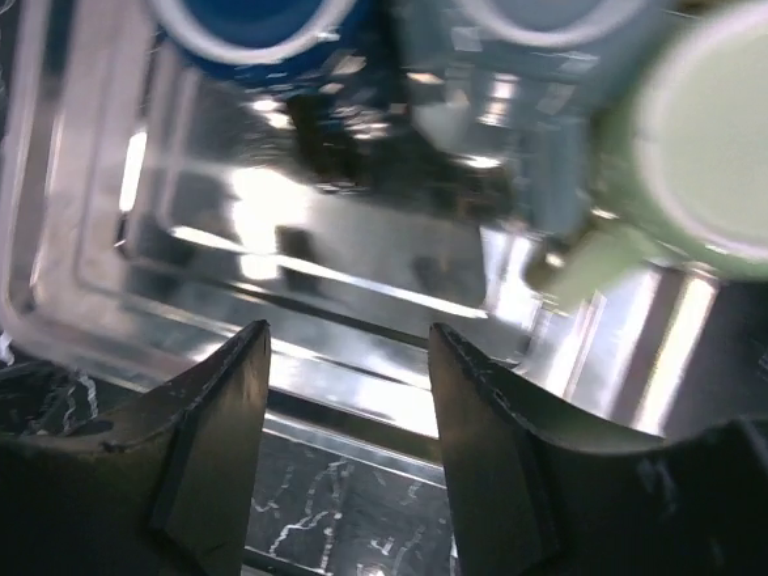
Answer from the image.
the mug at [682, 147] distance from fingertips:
11 centimetres
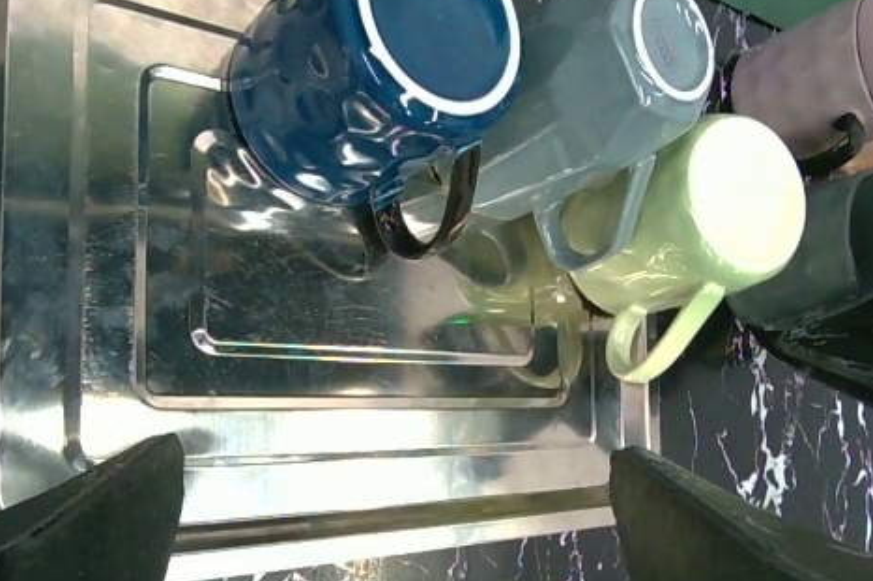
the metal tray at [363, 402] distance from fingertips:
17 centimetres
